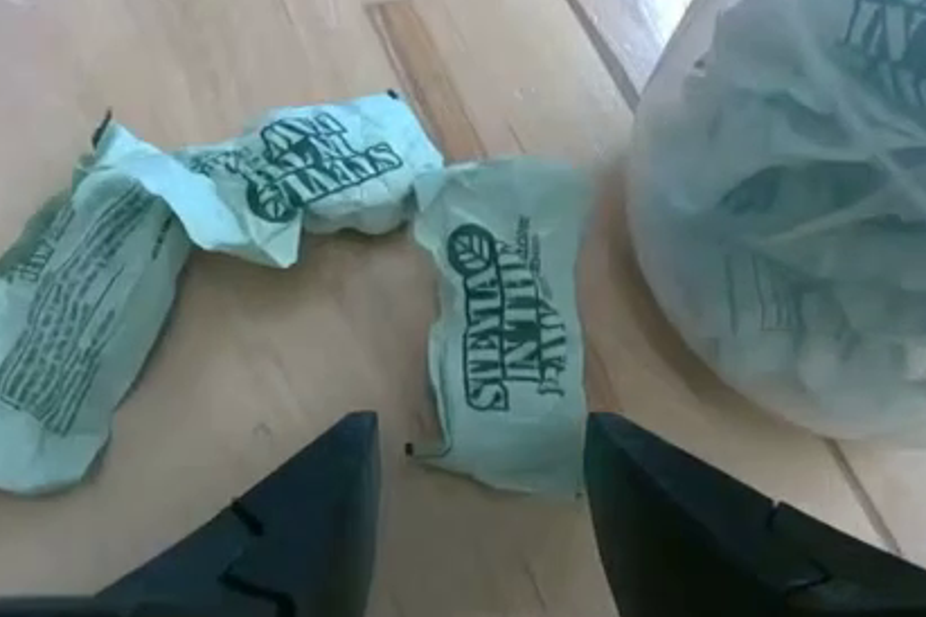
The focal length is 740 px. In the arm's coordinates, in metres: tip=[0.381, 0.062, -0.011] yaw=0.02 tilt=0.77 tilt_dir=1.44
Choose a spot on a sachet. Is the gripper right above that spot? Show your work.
Sachet: pixel (512, 320)
Going straight down, the gripper lands at: (501, 451)
Gap right in the image ≈ 0.001 m
Gap up in the image ≈ 0.021 m
Image right, in the arm's axes = (cos(yaw), sin(yaw)) = (cos(0.02), sin(0.02)) = (1.000, 0.020)
Image up, in the arm's axes = (-sin(yaw), cos(yaw)) = (-0.020, 1.000)
Move = gap right × image right + gap up × image up = 0.001 × (1.000, 0.020) + 0.021 × (-0.020, 1.000) = (0.001, 0.021) m
Target = tip + move = (0.381, 0.062) + (0.001, 0.021) = (0.382, 0.083) m
Length of the move = √(0.001² + 0.021²) = 0.021 m
Lined up (within 0.02 m)? 0.021 ≥ 0.02, so no
